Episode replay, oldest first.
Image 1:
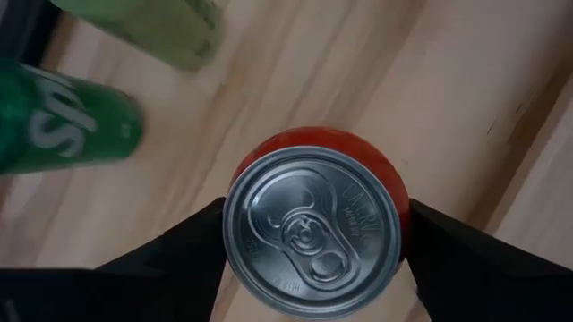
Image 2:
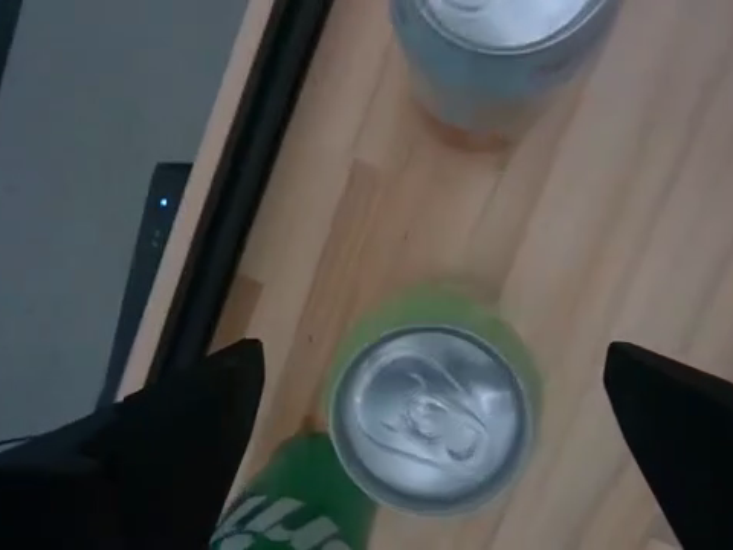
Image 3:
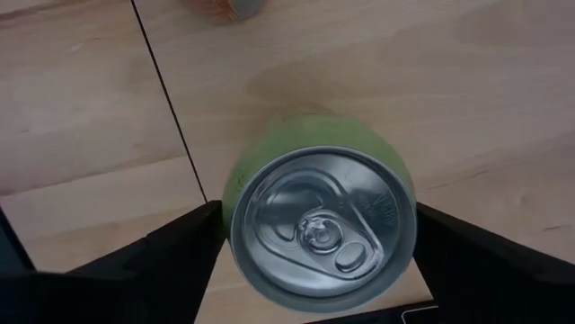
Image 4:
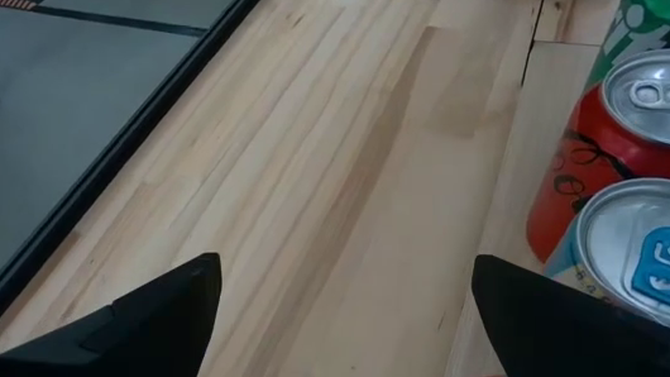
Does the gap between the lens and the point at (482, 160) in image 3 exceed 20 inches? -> No.
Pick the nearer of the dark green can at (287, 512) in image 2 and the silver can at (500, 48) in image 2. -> The silver can.
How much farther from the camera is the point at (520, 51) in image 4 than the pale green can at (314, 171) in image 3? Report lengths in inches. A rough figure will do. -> 14 inches.
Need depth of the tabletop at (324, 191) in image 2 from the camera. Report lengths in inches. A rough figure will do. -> About 10 inches.
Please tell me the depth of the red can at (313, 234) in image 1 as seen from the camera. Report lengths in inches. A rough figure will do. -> About 3 inches.
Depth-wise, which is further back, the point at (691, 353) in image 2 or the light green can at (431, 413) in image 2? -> The point at (691, 353) in image 2.
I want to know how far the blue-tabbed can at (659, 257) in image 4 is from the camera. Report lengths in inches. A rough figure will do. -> About 5 inches.
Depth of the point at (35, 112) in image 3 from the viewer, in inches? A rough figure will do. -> About 10 inches.
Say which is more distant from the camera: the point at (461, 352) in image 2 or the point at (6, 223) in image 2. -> The point at (6, 223) in image 2.
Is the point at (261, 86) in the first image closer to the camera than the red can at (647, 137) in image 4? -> No.
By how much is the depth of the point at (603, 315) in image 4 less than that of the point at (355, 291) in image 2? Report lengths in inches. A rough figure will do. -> 7 inches.
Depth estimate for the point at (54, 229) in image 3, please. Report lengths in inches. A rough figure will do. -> About 11 inches.
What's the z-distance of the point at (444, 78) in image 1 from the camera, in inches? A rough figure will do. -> About 9 inches.
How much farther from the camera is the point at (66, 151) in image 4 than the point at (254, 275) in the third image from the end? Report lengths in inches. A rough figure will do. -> 59 inches.
